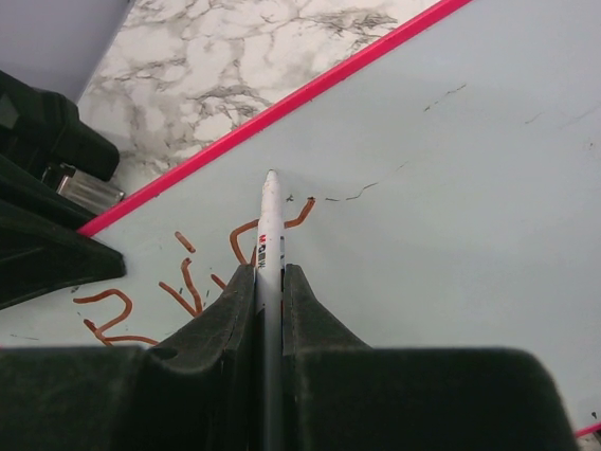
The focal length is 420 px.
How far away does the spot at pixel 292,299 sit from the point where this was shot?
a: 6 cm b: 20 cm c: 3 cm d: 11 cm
d
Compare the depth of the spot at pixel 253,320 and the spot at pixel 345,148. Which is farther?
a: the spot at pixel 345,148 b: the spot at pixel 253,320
a
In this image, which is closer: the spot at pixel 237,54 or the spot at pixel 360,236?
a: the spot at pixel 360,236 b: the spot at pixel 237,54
a
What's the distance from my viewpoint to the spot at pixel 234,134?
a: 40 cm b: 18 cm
b
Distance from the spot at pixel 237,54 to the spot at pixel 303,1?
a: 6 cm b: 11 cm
b
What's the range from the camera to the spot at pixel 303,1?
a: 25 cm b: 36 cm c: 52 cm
c
